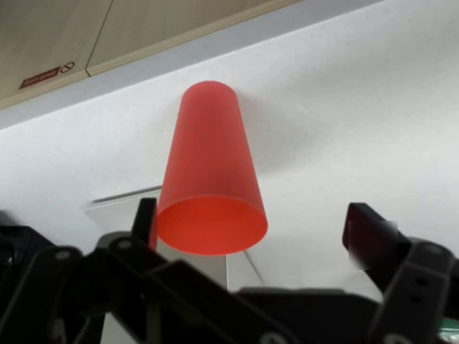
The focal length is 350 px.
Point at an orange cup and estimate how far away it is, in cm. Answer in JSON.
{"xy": [212, 218], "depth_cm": 28.0}
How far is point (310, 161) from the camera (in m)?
0.427
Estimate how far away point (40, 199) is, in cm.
51.1
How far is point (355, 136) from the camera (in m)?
0.391
